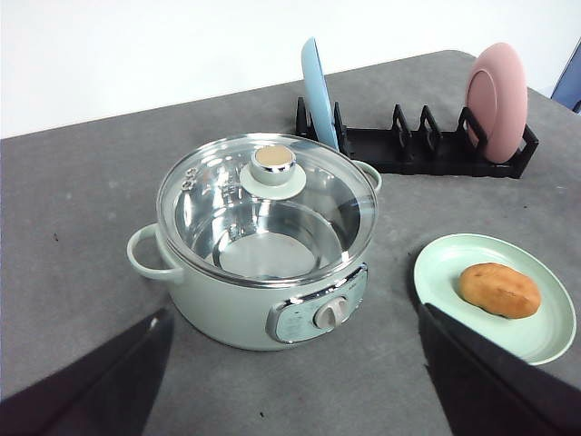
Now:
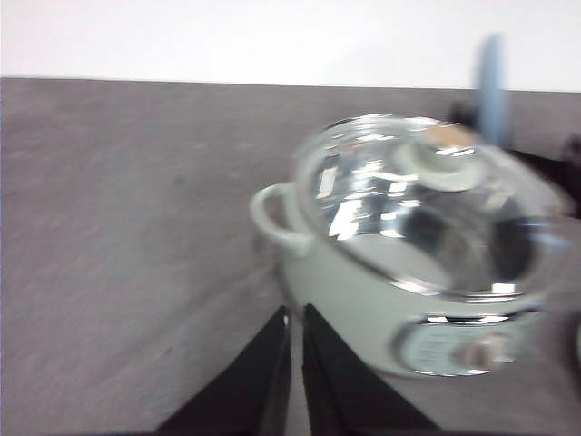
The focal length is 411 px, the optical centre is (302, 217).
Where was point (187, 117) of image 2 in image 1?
[48, 169]
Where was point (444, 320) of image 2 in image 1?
[299, 300]
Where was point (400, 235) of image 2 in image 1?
[266, 230]
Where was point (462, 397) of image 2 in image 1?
[337, 347]
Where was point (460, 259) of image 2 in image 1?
[318, 239]
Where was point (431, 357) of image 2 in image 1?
[295, 330]
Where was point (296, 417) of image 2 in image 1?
[211, 409]
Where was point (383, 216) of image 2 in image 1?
[250, 221]
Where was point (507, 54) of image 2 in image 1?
[333, 40]
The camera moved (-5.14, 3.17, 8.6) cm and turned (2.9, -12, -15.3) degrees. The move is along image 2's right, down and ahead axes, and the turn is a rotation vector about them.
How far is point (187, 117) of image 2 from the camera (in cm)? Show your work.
In image 1: (48, 169)
Lens distortion: small
Without the rotation = (48, 169) rotated by (-2.9, 12, 15.3) degrees = (171, 145)
Shift in y = 145 - 117 = 28 px
Pixels from centre = 145 - 217 = -72 px
Depth = (focal length * move down - pixels from centre * move ahead) / shift = (411 * 3.17 - (-72) * 8.6) / 28 = (1302.87 - (-619.2)) / 28 = 1922.07 / 28 = 68.6 cm
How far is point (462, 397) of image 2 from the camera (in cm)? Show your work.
In image 1: (337, 347)
Lens distortion: small
Without the rotation = (337, 347) rotated by (-2.9, 12, 15.3) degrees = (386, 391)
Shift in x = 386 - 462 = -76 px
Pixels from centre = 386 - 302 = 84 px
Depth = (focal length * move right - pixels from centre * move ahead) / shift = (411 * (-5.14) - 84 * 8.6) / (-76) = (-2112.54 - 722.4) / (-76) = -2834.94 / (-76) = 37.3 cm
